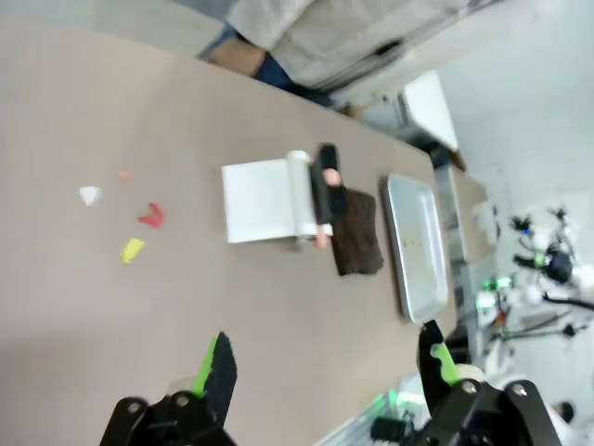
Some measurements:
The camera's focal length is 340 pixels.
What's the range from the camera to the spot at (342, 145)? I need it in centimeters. Somewhere near 67.1 cm.
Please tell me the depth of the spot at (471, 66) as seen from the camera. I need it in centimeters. The spot at (471, 66) sits about 227.5 cm away.
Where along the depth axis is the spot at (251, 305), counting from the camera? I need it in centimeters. It's 43.0 cm away.
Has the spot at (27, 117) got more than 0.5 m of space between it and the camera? no
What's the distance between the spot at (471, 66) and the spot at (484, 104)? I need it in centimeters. Somewhere around 74.5 cm.
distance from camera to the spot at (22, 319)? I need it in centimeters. It's 22.6 cm away.
